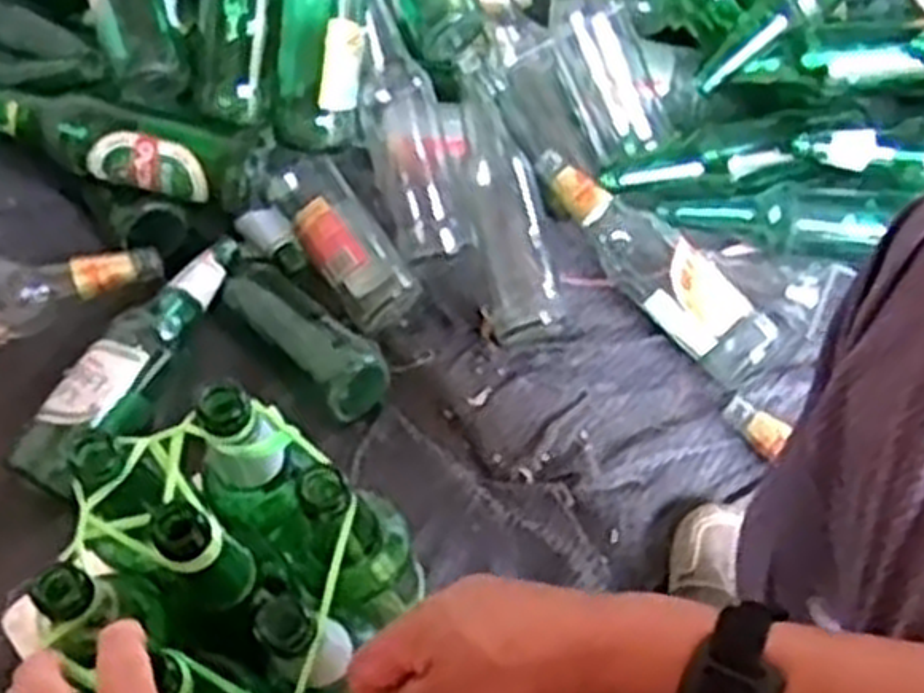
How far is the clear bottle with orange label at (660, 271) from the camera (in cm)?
104.0
